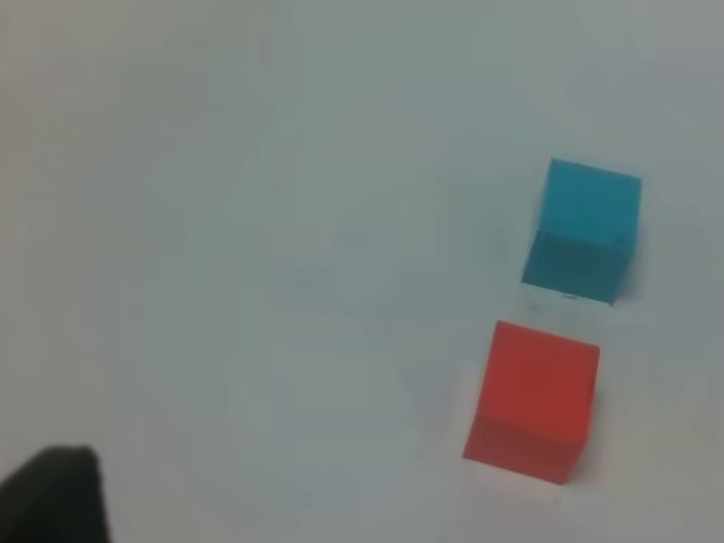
The range from the camera to the surface at column 231, row 538 is 36 cm.
The range from the camera to the surface at column 54, row 107 is 48 cm.
The range from the camera to the surface at column 294, row 252 is 44 cm.
The range from the camera to the surface at column 674, row 10 is 55 cm.
The range from the camera to the surface at column 368, row 354 is 41 cm.
